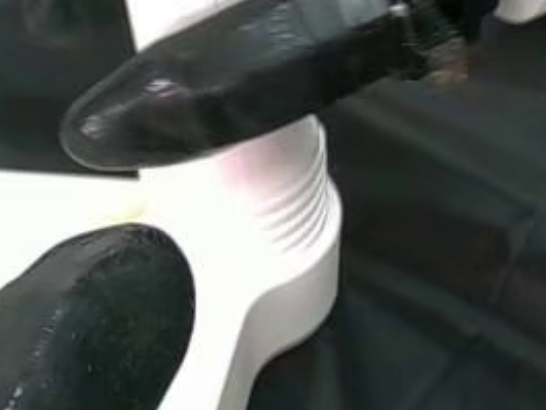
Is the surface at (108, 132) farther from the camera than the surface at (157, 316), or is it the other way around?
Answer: the surface at (108, 132)
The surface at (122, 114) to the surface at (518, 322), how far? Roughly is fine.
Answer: 154 millimetres
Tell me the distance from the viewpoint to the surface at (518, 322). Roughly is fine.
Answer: 259 millimetres
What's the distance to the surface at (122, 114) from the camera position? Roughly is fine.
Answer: 161 millimetres
